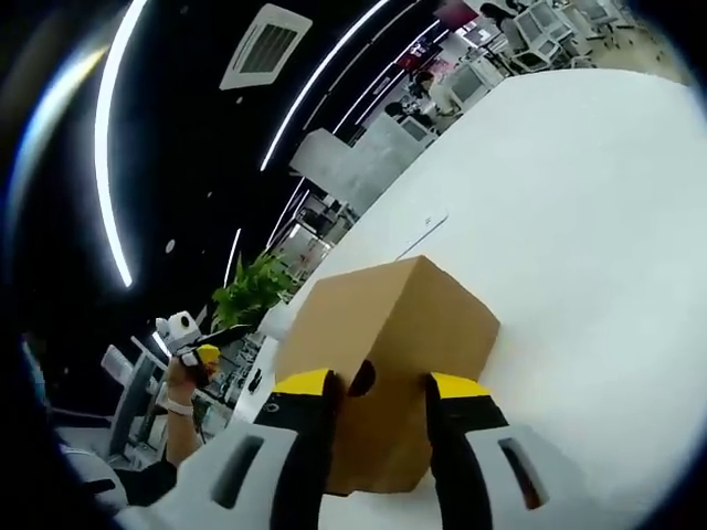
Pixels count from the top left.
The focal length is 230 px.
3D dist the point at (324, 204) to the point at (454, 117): 383.5 cm
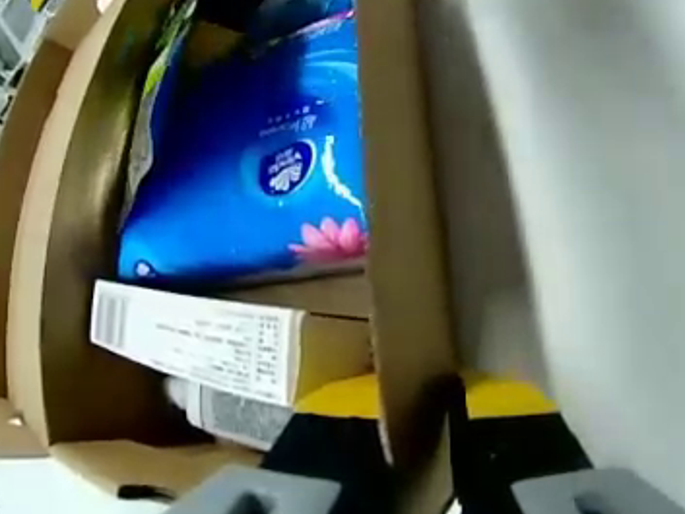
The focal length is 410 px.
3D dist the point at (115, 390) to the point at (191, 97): 14.2 cm
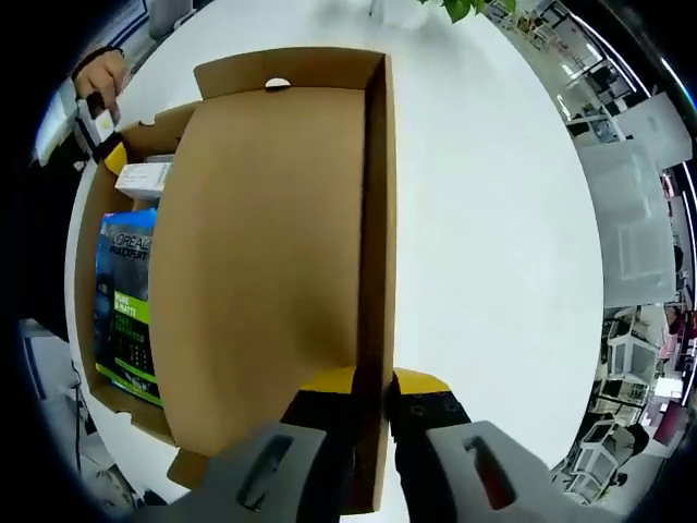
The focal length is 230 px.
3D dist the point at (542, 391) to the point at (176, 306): 50.1 cm
